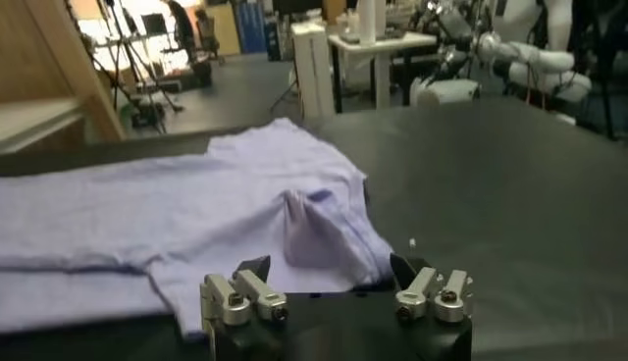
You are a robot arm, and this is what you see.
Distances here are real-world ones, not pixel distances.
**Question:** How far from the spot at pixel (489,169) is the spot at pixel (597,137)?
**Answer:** 6.8 in

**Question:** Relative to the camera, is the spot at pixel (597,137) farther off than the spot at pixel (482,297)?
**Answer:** Yes

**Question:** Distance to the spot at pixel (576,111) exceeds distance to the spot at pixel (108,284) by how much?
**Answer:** 58.2 in

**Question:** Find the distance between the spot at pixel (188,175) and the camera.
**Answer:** 18.0 in

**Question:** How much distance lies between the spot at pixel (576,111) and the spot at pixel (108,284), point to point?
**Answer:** 88.6 in

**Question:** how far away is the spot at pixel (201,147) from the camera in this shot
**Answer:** 21.5 in

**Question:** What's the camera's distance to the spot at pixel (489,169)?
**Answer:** 15.3 in

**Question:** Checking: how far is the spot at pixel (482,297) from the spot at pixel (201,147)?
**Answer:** 18.4 in

